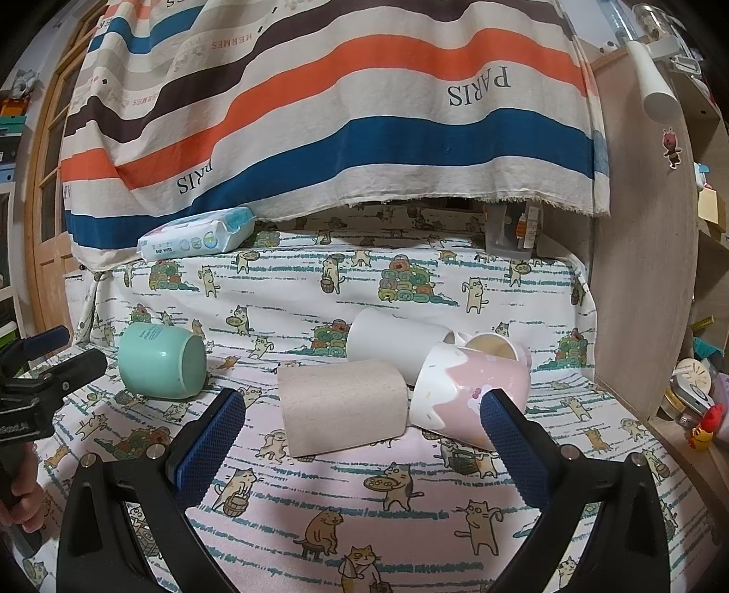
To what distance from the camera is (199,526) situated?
124mm

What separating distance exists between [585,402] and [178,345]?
0.488m

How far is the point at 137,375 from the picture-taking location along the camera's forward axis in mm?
232

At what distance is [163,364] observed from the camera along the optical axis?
0.783 feet

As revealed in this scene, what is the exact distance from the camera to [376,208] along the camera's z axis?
20.23 inches

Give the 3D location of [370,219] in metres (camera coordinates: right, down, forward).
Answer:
(0.010, -0.143, 0.518)

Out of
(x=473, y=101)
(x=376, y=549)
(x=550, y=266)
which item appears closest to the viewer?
(x=376, y=549)

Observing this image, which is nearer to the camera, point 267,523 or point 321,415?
point 267,523

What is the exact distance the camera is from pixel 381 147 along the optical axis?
1.033ft

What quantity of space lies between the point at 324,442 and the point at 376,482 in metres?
0.053

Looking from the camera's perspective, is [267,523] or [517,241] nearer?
[267,523]

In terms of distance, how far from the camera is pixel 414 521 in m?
0.147

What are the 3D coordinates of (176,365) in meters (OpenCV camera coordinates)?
(-0.197, 0.070, 0.244)

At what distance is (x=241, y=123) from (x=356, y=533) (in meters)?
0.548

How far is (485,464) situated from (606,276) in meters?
0.330

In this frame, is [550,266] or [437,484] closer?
[437,484]

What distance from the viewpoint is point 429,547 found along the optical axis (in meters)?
0.124

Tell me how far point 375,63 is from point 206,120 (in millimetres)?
342

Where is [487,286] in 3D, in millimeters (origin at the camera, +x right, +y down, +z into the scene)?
(172, -15, 374)

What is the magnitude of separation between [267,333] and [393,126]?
34.3cm

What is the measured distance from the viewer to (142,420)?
0.219 m

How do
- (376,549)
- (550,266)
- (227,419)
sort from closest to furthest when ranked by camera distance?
1. (227,419)
2. (376,549)
3. (550,266)

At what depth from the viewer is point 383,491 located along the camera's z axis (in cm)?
17.7
